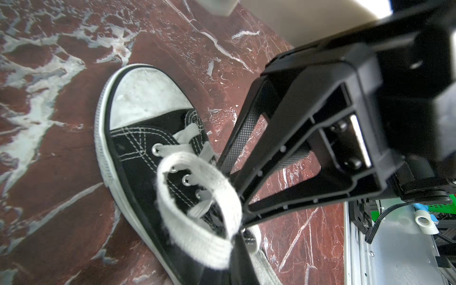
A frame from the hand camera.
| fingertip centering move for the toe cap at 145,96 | Left by 2.6 inches, then up by 2.4 inches |
